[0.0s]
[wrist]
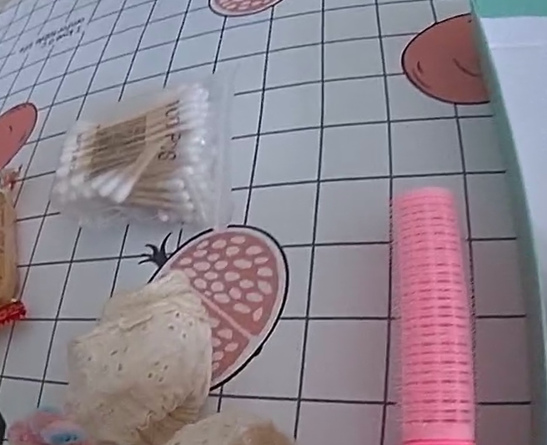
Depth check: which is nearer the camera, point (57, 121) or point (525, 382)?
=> Going with point (525, 382).
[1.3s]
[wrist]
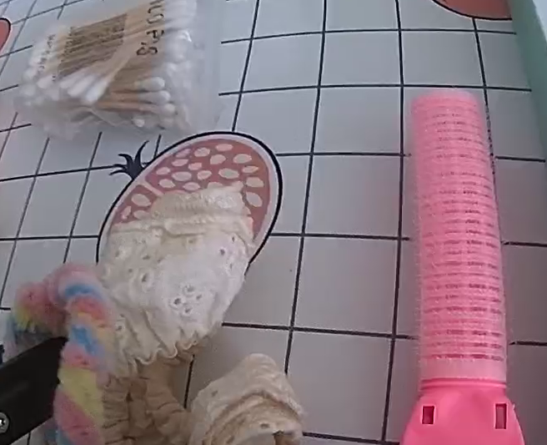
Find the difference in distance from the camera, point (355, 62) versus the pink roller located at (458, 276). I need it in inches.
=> Point (355, 62) sits 2.7 in further back.
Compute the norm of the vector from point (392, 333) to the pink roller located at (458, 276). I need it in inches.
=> It's about 1.2 in.
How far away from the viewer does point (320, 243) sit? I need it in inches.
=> About 6.1 in from the camera.
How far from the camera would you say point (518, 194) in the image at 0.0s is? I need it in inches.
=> The camera is 6.1 in from point (518, 194) in the image at 0.0s.
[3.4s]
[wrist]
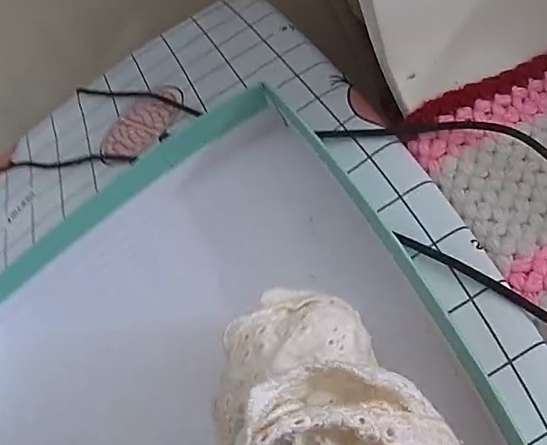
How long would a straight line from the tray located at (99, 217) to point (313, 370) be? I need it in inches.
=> Best guess: 7.2 in.
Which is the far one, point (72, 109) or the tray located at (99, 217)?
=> The farther one is point (72, 109).
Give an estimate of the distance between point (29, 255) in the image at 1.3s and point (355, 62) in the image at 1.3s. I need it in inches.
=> 5.7 in or so.
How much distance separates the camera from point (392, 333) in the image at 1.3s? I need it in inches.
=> Close to 5.4 in.
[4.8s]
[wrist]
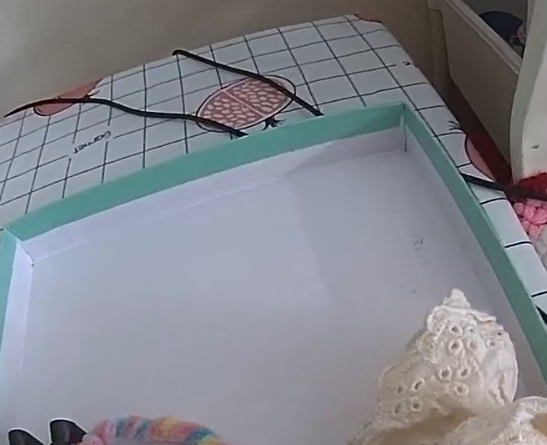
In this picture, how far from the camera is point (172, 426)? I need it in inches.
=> Around 7.3 in.
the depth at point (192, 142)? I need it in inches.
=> It's 13.1 in away.
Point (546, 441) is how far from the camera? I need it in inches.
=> 4.1 in, roughly.
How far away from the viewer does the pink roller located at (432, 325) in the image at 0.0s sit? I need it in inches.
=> Somewhere near 5.5 in.
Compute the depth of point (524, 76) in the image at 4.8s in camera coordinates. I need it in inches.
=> I'd say 8.8 in.
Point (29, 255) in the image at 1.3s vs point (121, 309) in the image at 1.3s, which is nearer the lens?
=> It's point (121, 309) in the image at 1.3s.
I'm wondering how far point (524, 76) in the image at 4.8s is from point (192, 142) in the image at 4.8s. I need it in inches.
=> Somewhere around 8.1 in.
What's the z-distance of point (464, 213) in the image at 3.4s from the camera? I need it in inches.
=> Maybe 8.5 in.
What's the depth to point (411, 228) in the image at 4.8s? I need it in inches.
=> The depth is 9.5 in.
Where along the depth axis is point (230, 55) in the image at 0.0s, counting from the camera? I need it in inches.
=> 10.7 in, roughly.
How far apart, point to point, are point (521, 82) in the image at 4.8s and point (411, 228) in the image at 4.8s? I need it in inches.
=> Roughly 3.7 in.
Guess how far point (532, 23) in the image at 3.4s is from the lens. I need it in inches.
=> Somewhere near 8.9 in.
